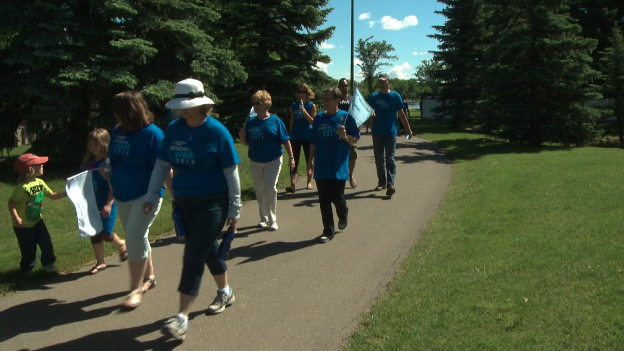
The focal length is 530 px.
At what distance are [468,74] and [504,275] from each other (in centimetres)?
2628

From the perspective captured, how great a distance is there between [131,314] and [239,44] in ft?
63.5

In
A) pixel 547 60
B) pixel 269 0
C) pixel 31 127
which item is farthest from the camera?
pixel 269 0

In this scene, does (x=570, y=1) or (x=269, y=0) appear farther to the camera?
(x=269, y=0)

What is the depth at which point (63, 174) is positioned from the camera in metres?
12.0

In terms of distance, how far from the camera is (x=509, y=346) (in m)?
3.56

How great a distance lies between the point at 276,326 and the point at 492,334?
1627 millimetres

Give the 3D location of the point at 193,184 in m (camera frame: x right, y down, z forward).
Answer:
(-0.90, 0.07, 3.99)

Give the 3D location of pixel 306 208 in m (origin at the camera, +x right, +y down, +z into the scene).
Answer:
(-0.10, 0.53, 8.56)

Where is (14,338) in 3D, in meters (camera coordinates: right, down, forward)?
(-2.28, 1.25, 4.05)

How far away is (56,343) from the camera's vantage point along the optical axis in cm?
395

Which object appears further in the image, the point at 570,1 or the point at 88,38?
the point at 570,1

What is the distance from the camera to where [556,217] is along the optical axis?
6.96m

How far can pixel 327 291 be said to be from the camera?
4.93 metres

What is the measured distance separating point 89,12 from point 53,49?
2011mm

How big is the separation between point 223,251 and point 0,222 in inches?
216

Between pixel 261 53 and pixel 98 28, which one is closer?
pixel 98 28

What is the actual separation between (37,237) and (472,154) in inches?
489

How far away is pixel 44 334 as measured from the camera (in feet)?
13.5

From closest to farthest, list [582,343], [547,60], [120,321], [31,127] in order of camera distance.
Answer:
[582,343]
[120,321]
[31,127]
[547,60]

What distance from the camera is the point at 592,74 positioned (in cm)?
1702

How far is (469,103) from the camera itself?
95.2ft

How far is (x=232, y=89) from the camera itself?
21922mm
